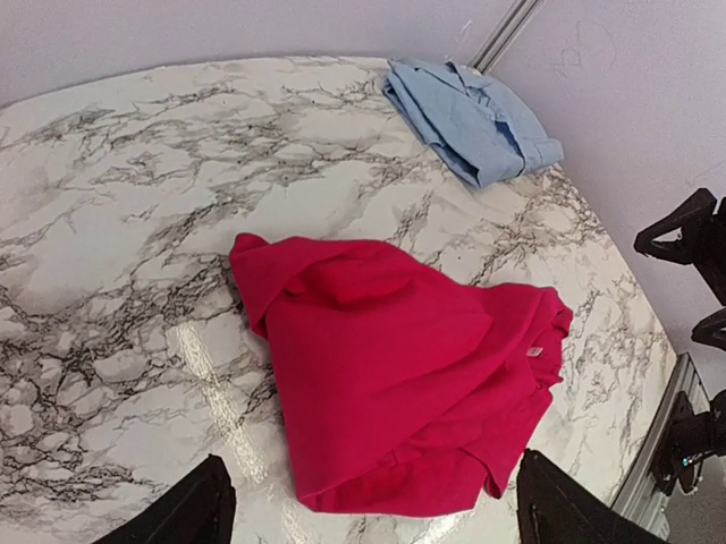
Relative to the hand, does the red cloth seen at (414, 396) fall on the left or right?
Right, as far as I can tell.
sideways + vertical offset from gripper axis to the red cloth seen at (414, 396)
Move 27 mm to the right and 77 mm down.
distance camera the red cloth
Somewhere near 233 mm.
